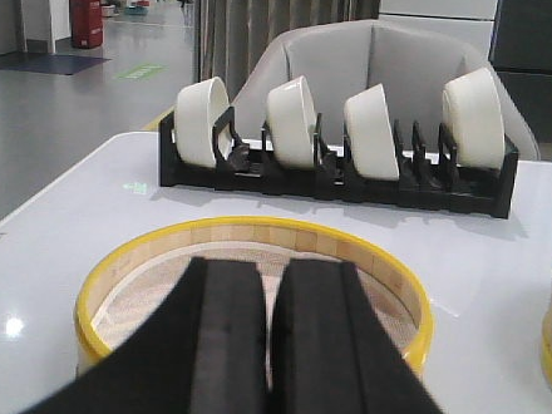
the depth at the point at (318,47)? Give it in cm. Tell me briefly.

Somewhere near 101.8 cm.

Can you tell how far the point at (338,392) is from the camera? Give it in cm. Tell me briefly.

Around 8.0 cm.

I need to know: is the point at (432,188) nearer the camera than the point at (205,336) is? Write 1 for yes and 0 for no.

0

